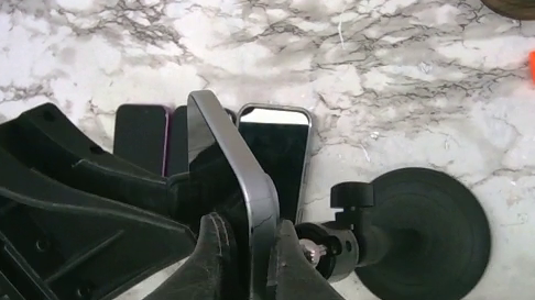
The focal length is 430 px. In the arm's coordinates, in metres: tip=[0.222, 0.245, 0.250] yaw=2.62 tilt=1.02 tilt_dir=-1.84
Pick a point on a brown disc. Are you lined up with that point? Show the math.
Brown disc: pixel (506, 6)
Going straight down, the gripper lands at: (375, 221)
Offset right in the image: about 0.107 m
Offset up in the image: about 0.163 m
Image right, in the arm's axes = (cos(yaw), sin(yaw)) = (cos(2.62), sin(2.62)) = (-0.867, 0.498)
Image up, in the arm's axes = (-sin(yaw), cos(yaw)) = (-0.498, -0.867)
Move = offset right * image right + offset up * image up = 0.107 * (-0.867, 0.498) + 0.163 * (-0.498, -0.867) = (-0.174, -0.088) m
New position = tip + move = (0.222, 0.245) + (-0.174, -0.088) = (0.048, 0.157) m
Distance to move = sqrt((-0.174)^2 + (-0.088)^2) = 0.195 m
Lined up (within 0.02 m)? 0.195 >= 0.02, so no
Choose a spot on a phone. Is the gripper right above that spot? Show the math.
Phone: pixel (142, 126)
Going straight down, the gripper lands at: (375, 221)
Offset right in the image: about -0.237 m
Offset up in the image: about 0.101 m
Image right, in the arm's axes = (cos(yaw), sin(yaw)) = (cos(2.62), sin(2.62)) = (-0.867, 0.498)
Image up, in the arm's axes = (-sin(yaw), cos(yaw)) = (-0.498, -0.867)
Move = offset right * image right + offset up * image up = -0.237 * (-0.867, 0.498) + 0.101 * (-0.498, -0.867) = (0.155, -0.206) m
New position = tip + move = (0.222, 0.245) + (0.155, -0.206) = (0.377, 0.039) m
Distance to move = sqrt(0.155^2 + (-0.206)^2) = 0.258 m
Lined up (within 0.02 m)? 0.258 >= 0.02, so no
